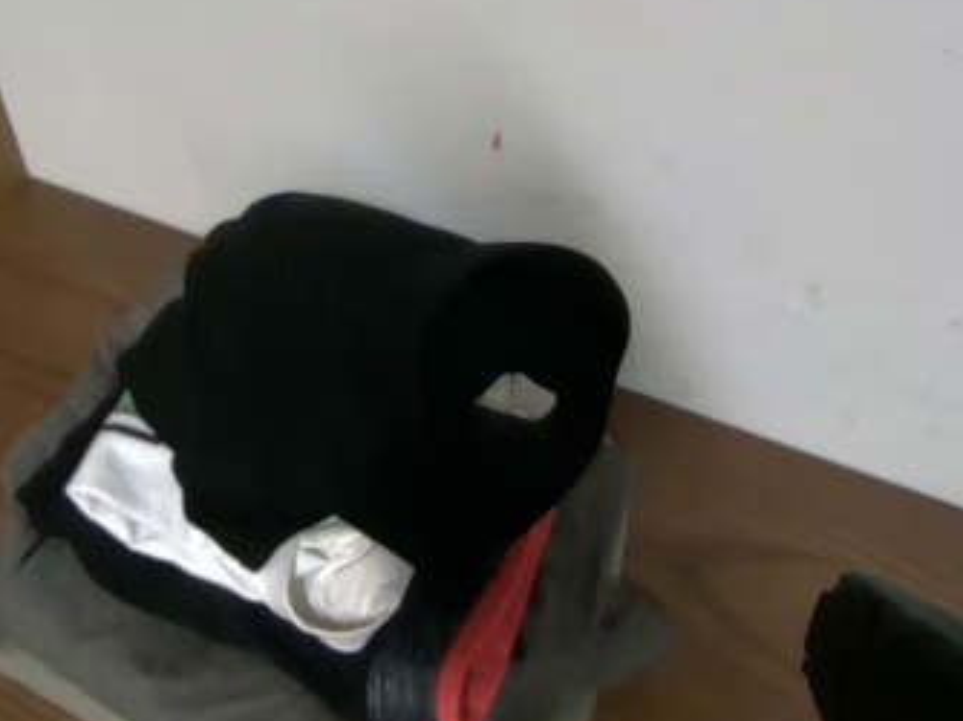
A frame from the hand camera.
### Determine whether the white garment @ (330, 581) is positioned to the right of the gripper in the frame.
Nope.

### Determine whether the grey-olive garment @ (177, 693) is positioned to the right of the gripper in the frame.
Nope.

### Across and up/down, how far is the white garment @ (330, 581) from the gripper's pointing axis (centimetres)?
left 2.1, down 23.7

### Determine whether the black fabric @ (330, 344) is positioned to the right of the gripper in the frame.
Nope.

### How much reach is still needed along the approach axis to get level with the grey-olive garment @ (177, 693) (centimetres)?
23.5

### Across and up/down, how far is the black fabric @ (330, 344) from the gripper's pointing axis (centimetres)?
left 2.2, down 14.8

